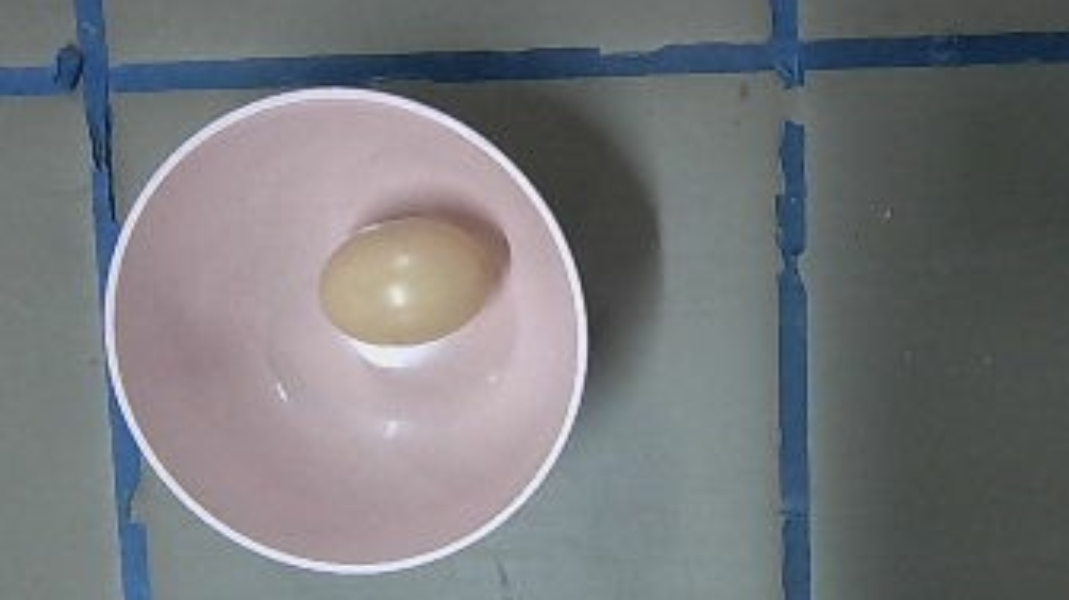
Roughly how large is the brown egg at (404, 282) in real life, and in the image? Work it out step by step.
Physical span ≈ 5.7 cm
Opposite edges: (320, 282), (496, 282)
Span in pixels = 496 - 320 = 176 px
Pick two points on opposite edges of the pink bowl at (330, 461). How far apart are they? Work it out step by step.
Physical span ≈ 14.9 cm
Opposite edges: (346, 90), (346, 572)
Span in pixels = 572 - 90 = 482 px
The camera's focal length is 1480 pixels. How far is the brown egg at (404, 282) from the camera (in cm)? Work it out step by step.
Distance from the camera = focal length × physical span / span in pixels = 1480 × 5.7 / 176 = 47.9 cm
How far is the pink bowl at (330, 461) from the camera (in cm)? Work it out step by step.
Distance from the camera = focal length × physical span / span in pixels = 1480 × 14.9 / 482 = 45.8 cm
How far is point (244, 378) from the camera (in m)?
0.500
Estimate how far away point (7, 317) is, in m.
0.527
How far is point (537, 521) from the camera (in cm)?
52.5
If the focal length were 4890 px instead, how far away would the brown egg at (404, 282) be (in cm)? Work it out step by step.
Distance from the camera = focal length × physical span / span in pixels = 4890 × 5.7 / 176 = 158.4 cm
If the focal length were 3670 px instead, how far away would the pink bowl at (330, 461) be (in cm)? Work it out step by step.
Distance from the camera = focal length × physical span / span in pixels = 3670 × 14.9 / 482 = 113.5 cm
